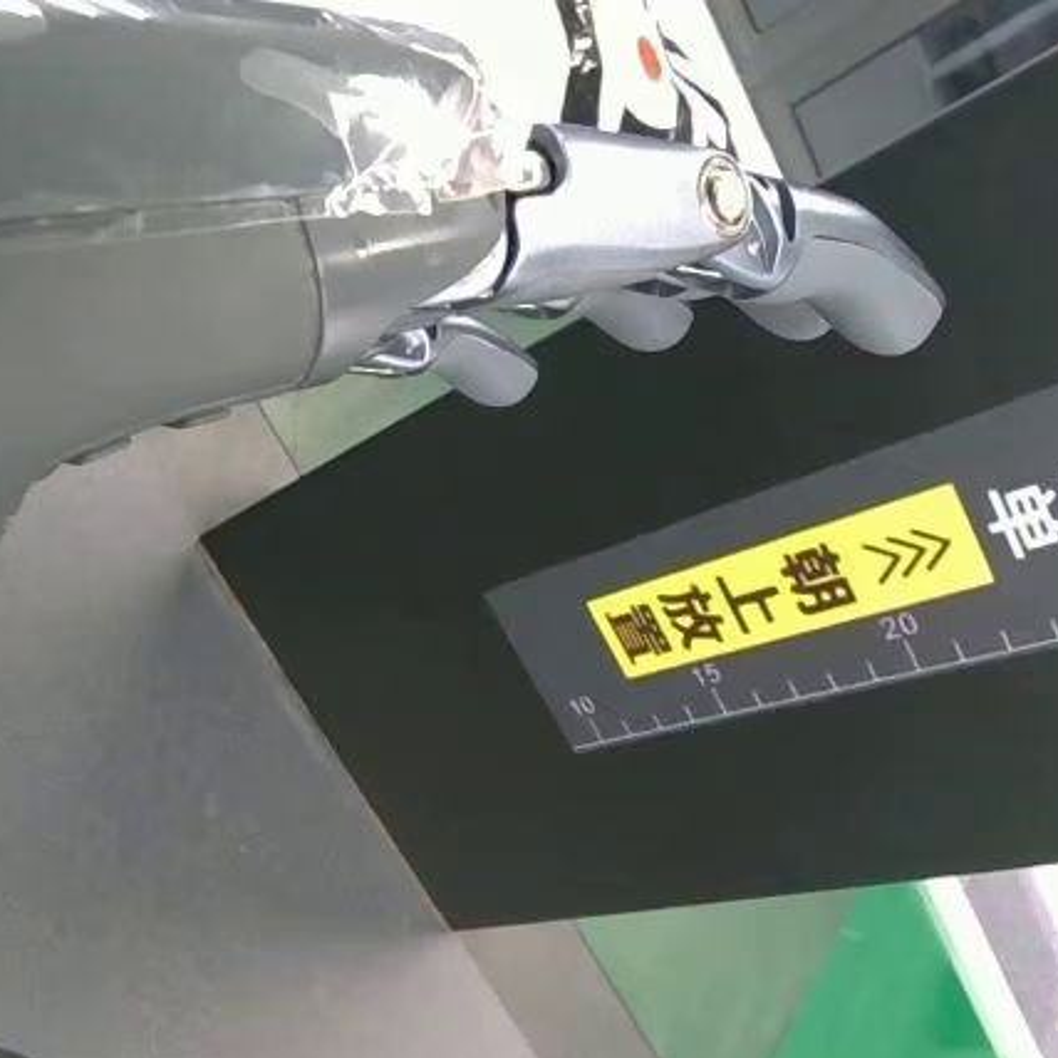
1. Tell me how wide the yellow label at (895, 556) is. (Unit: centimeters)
about 1.9 centimeters
